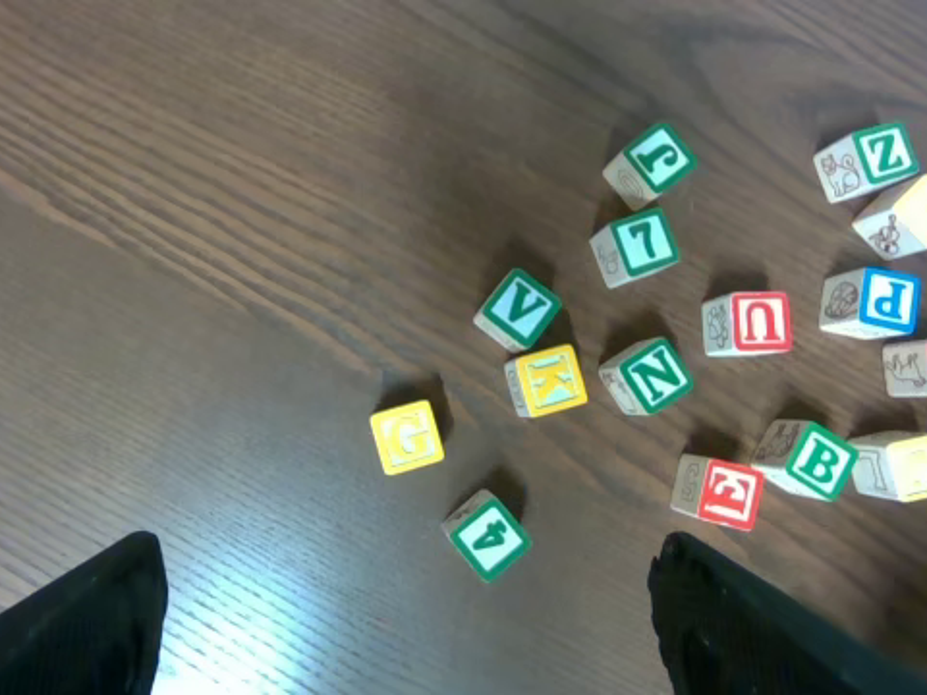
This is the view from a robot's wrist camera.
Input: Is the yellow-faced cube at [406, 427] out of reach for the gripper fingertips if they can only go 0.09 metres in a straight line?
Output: yep
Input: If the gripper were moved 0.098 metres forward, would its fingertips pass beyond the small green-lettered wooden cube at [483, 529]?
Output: nope
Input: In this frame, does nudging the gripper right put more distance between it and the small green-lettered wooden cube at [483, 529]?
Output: nope
